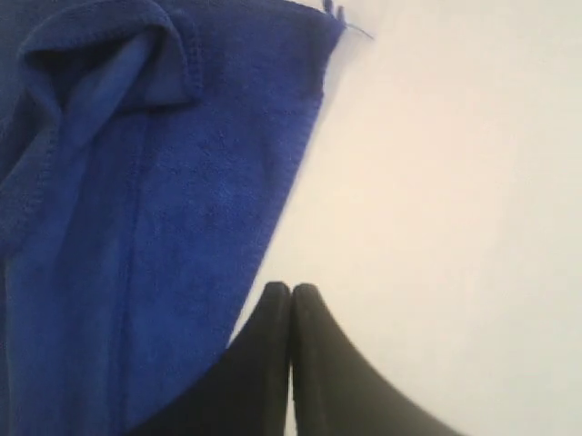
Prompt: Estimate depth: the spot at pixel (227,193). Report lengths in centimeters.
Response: approx. 23.2 cm

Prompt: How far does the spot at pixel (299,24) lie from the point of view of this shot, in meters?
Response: approx. 0.238 m

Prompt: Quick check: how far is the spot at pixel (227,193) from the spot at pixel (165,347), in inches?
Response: approx. 3.3 in

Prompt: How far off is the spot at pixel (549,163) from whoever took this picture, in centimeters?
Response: approx. 19.8 cm

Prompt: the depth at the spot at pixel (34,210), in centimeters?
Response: approx. 25.1 cm

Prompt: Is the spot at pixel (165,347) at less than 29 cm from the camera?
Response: yes

